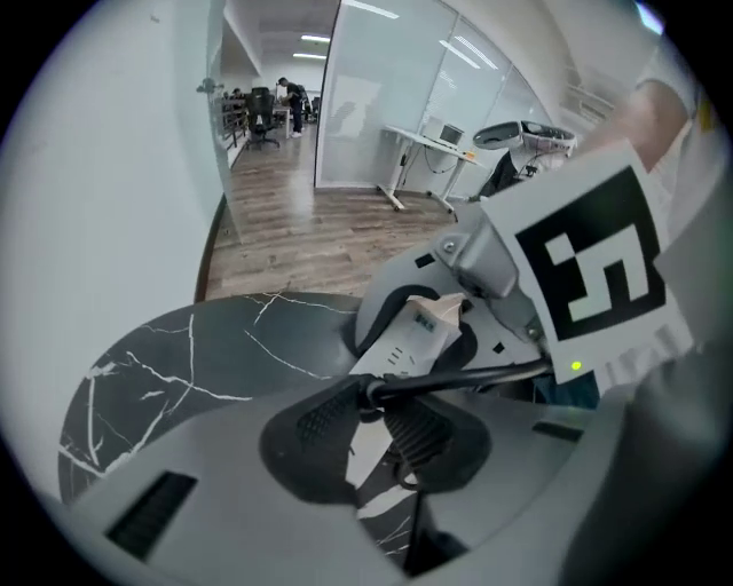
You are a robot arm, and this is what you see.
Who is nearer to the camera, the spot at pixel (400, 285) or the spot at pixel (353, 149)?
The spot at pixel (400, 285).
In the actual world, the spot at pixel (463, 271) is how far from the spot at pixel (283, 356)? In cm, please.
14.9 cm.
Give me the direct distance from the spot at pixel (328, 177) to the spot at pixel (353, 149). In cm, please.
40.4 cm.
